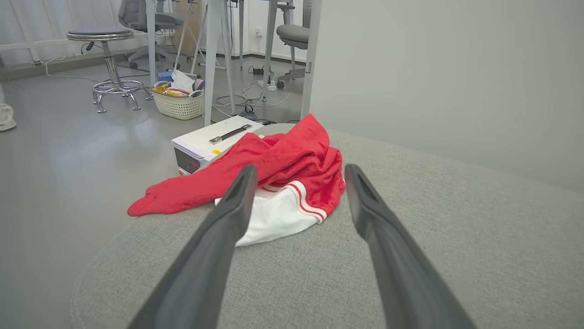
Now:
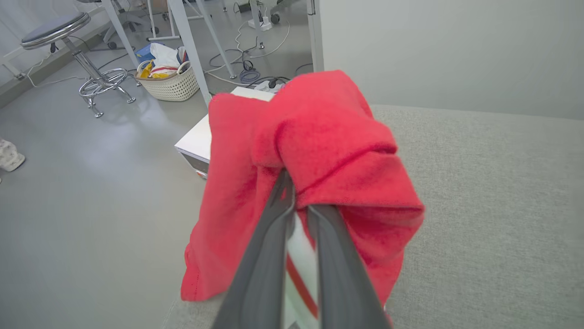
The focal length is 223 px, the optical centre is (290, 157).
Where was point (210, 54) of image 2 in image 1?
[219, 94]
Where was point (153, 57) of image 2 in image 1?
[172, 80]
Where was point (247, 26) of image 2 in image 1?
[256, 84]
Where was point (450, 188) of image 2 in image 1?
[368, 166]
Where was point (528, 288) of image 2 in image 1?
[401, 212]
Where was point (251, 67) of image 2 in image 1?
[250, 111]
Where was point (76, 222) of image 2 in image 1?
[43, 189]
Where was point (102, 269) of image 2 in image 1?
[54, 234]
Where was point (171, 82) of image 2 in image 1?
[181, 101]
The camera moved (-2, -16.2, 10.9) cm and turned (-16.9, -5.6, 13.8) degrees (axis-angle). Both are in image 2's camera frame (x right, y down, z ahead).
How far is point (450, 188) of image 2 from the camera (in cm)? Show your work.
Same point in image 1: (368, 166)
Lens distortion: small
With the camera's turn undone = (368, 166) rotated by (16.9, 5.6, -13.8) degrees = (389, 75)
Parallax in y = 75 - 188 = -113 px
Pixels from centre = 75 - 157 = -82 px
Depth = (focal length · move down - pixels from centre · move ahead) / parallax = (223 · (-16.2) - (-82) · 10.9) / (-113) = (-3612.6 - (-893.8)) / (-113) = -2718.8 / (-113) = 24.1 cm
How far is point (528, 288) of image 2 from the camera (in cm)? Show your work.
Same point in image 1: (401, 212)
Lens distortion: too large to triangulate
Depth by eye ≈ 17.2 cm
